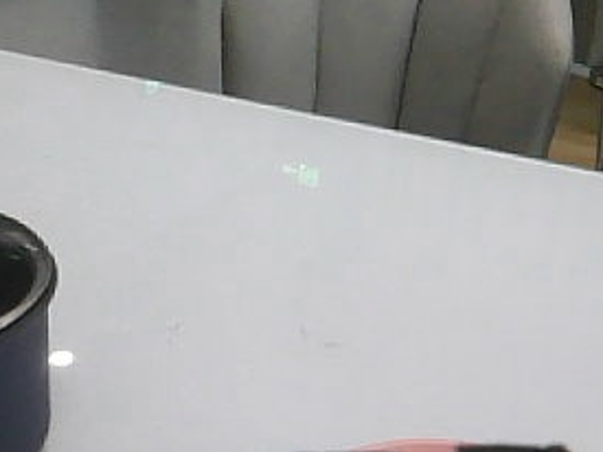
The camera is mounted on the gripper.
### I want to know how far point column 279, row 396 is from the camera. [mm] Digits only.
580

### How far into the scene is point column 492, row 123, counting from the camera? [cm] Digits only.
136.7

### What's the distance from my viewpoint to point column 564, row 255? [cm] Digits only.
77.1

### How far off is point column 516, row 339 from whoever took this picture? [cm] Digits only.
65.1

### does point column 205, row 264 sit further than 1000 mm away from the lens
no

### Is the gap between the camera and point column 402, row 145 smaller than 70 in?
yes

